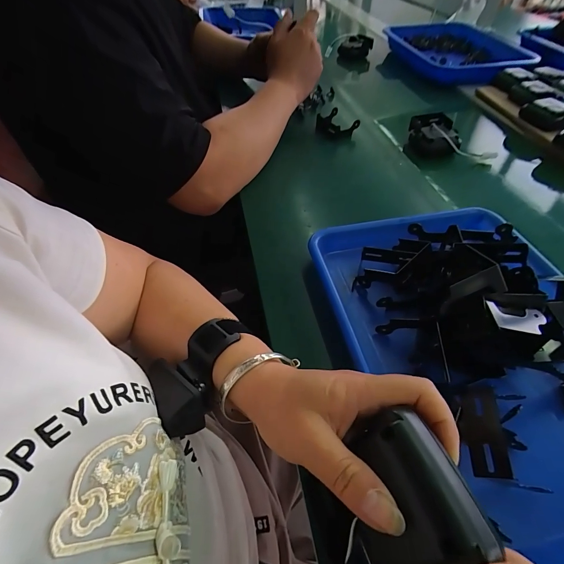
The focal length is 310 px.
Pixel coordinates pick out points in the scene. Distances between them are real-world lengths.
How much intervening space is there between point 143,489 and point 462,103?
92.5 cm

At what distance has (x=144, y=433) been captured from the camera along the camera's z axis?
7.49 inches

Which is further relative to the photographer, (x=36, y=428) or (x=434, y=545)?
(x=36, y=428)

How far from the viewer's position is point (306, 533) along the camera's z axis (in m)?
0.501

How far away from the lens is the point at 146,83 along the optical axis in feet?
1.228

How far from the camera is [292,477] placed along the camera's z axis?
0.444m

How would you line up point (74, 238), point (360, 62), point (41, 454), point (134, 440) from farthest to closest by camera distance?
1. point (360, 62)
2. point (74, 238)
3. point (134, 440)
4. point (41, 454)

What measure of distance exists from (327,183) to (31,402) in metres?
0.503

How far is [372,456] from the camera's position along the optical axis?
0.160 m

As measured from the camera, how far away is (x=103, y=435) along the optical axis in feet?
0.565

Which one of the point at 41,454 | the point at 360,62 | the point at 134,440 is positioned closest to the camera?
the point at 41,454

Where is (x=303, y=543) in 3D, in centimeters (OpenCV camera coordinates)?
(3.4, 40.7, 48.6)

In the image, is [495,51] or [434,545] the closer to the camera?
[434,545]

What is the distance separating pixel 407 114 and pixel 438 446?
0.705 metres

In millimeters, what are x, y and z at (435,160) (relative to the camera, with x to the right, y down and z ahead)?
(269, -212, 547)

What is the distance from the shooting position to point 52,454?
0.155 m

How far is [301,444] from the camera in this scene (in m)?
0.169

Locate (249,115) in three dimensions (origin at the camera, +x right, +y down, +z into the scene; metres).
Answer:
(-0.049, -0.253, 0.473)

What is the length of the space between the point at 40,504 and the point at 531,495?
312mm

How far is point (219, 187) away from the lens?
436 millimetres

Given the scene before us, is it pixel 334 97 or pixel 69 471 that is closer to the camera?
pixel 69 471

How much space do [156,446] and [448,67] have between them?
0.932m

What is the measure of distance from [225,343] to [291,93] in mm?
481
